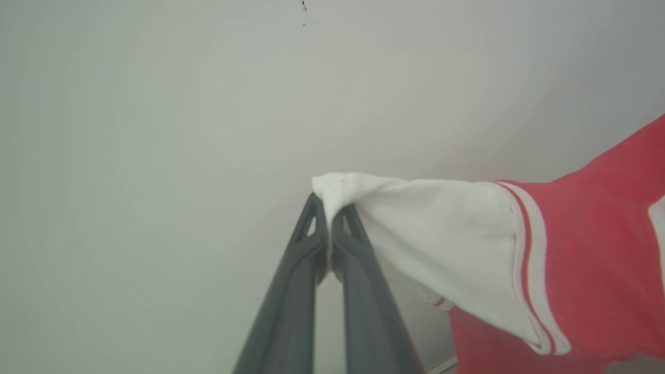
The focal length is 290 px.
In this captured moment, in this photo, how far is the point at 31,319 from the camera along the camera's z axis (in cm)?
36.4

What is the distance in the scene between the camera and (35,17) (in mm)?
262

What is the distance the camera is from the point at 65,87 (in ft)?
0.94

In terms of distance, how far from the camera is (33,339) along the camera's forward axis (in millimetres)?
369

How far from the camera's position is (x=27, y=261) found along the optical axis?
345 millimetres
